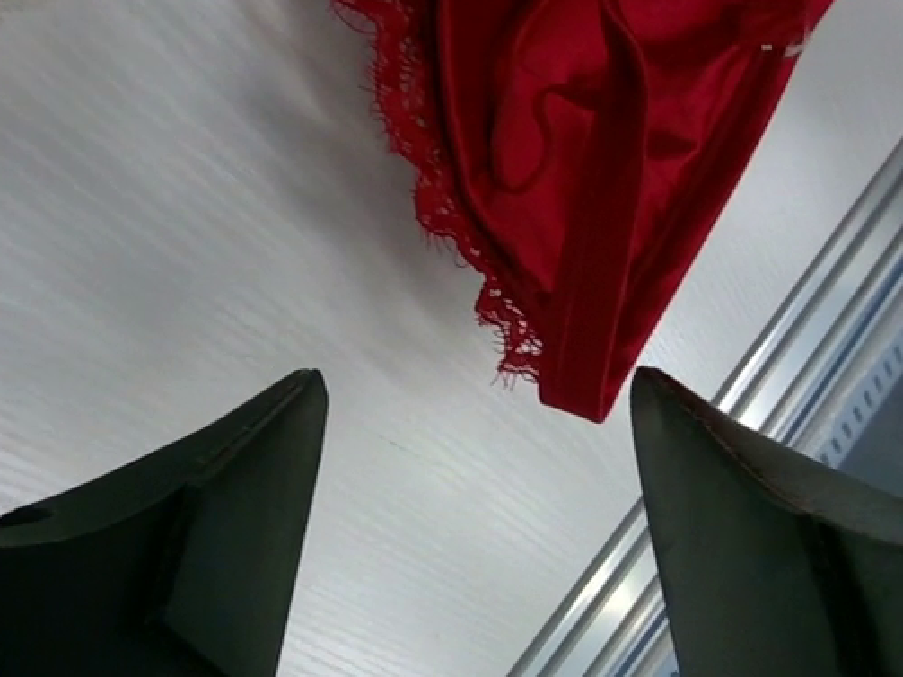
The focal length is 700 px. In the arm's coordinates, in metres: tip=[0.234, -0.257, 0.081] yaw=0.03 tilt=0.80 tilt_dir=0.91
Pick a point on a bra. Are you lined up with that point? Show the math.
Bra: at (546, 99)
Where the gripper would land if it went straight down: (345, 307)
Error right in the image ≈ 0.054 m
Error up in the image ≈ 0.058 m
Image right, in the arm's axes = (cos(yaw), sin(yaw)) = (cos(0.03), sin(0.03)) = (1.000, 0.030)
Image up, in the arm's axes = (-sin(yaw), cos(yaw)) = (-0.030, 1.000)
Move = error right × image right + error up × image up = 0.054 × (1.000, 0.030) + 0.058 × (-0.030, 1.000) = (0.052, 0.060) m
Target = tip + move = (0.234, -0.257) + (0.052, 0.060) = (0.286, -0.197) m
Distance to move = √(0.052² + 0.060²) = 0.079 m
Lined up (within 0.02 m)? 0.079 ≥ 0.02, so no
